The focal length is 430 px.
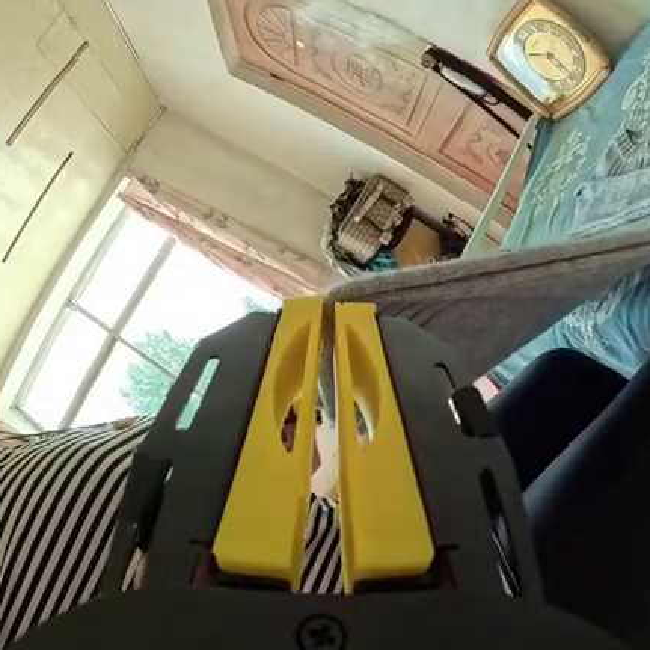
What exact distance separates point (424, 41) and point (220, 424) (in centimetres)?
184.4

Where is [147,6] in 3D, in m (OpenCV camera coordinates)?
(-1.116, -1.977, 2.075)

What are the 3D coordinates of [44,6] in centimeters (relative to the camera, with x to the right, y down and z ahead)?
(-166.5, -186.6, 175.3)

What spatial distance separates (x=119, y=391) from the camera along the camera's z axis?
3.615m

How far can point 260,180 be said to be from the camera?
3.459 m

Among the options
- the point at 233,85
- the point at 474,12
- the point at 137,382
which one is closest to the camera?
the point at 474,12

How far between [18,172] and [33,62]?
0.790 m

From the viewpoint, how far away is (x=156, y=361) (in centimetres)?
362.0

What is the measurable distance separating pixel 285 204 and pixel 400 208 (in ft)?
3.939

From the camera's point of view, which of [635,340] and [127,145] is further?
[127,145]

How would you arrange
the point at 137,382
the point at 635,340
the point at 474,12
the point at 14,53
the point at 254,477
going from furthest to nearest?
the point at 137,382 > the point at 14,53 > the point at 474,12 > the point at 635,340 > the point at 254,477

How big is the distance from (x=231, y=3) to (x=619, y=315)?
236.5cm

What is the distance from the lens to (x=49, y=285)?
3414 millimetres

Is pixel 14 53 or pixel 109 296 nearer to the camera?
pixel 14 53

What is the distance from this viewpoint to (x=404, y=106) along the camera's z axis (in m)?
2.027

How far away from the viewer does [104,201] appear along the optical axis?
11.247ft

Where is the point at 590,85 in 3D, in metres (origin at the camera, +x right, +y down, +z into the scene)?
(0.817, -0.728, 1.030)

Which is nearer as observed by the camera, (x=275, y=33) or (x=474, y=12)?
(x=474, y=12)

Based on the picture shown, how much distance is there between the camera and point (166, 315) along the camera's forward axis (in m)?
3.636

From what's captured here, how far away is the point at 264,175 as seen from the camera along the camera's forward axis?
3461 millimetres

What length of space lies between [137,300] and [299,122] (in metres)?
2.148

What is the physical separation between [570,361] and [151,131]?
12.923 feet

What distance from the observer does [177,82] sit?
2909mm
